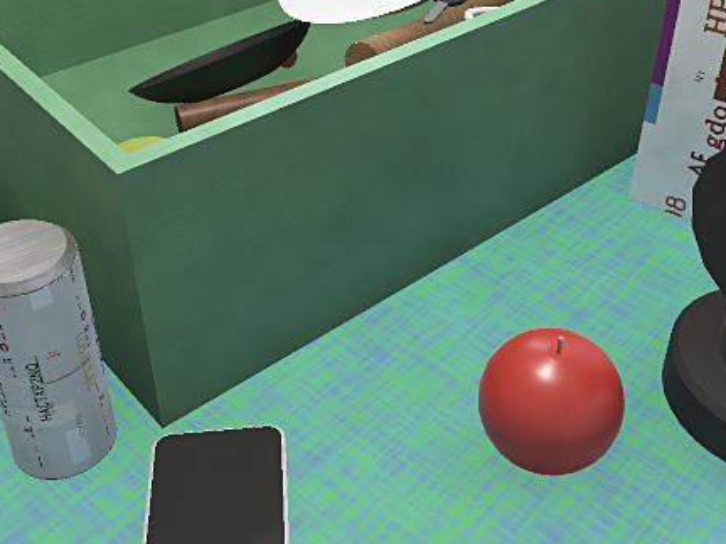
how far behind the point at [612, 386], depth-wise, is the bowl at [226, 68] (cm)? Digits only.
Answer:
19.4
how far behind the point at [122, 243], depth-wise, is the point at [298, 425] (cm)? Digits only.
Answer:
7.8
What is the depth value of the box at [713, 54] (cm)? Digits only.
Answer:
61.5
Let me check the distance from the box at [713, 54] to the bowl at [226, 68]. (in cm) Digits only.
Answer:
32.9
At what distance from the camera does the point at [395, 123] appear (cm)? Digits only.
Answer:
55.4
Work out how far the point at [395, 123] is from the point at [298, 425]. (in cm) Digits only.
Answer:
17.5
What's the distance to the point at [113, 470] from the camera position (cm)? Digits only.
Answer:
53.9
